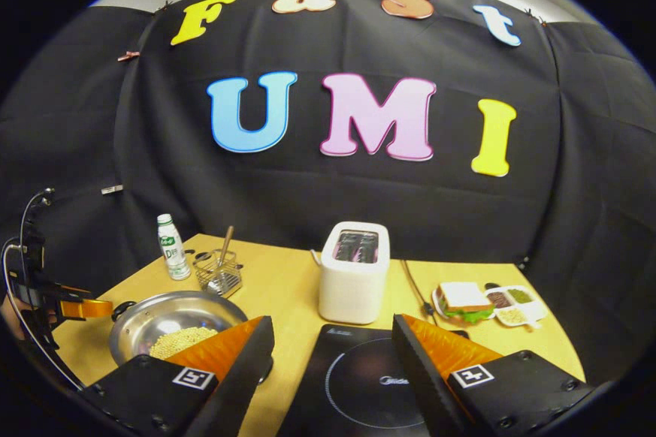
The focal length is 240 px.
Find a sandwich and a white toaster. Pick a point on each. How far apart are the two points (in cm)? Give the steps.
Sandwich: at (463, 302), depth ≈ 43.2 cm
White toaster: at (356, 257), depth ≈ 45.0 cm
Difference in the image plane ≈ 26.5 cm
Depth difference = 45.0 − 43.2 = 1.8 cm
Distance = √(difference in the image plane² + depth difference²) = √(26.5² + 1.8²) = 26.6 cm
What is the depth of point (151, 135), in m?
0.683
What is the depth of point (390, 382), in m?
0.264
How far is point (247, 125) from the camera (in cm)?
74.8
